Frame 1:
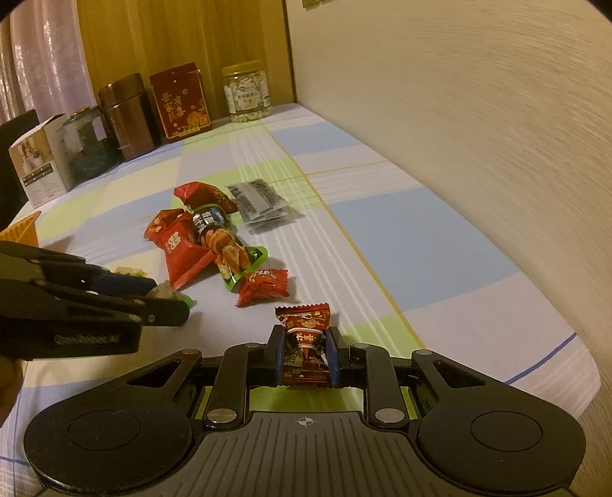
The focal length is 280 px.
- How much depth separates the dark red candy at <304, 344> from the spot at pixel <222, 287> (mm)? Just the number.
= 87
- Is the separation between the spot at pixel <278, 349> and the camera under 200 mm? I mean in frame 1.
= yep
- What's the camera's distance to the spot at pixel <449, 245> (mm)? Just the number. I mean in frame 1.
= 226
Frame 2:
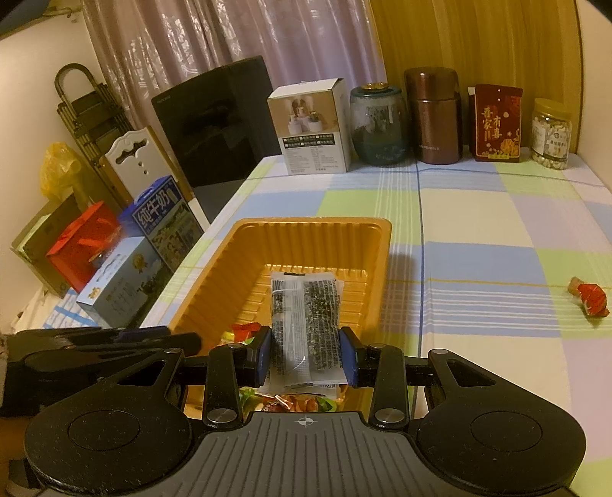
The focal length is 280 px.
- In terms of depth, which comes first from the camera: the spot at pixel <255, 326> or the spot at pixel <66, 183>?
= spot at pixel <255, 326>
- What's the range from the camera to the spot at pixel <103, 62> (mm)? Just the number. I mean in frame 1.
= 423
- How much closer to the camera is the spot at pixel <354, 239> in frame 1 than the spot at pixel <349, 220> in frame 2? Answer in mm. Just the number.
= 101
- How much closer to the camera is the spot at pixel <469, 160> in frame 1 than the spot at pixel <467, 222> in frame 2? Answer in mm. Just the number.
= 157
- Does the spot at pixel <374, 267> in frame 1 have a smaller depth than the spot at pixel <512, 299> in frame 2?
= yep
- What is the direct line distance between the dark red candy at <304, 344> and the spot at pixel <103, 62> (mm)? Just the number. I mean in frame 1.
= 772
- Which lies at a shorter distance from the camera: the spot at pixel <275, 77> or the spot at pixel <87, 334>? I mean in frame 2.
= spot at pixel <87, 334>
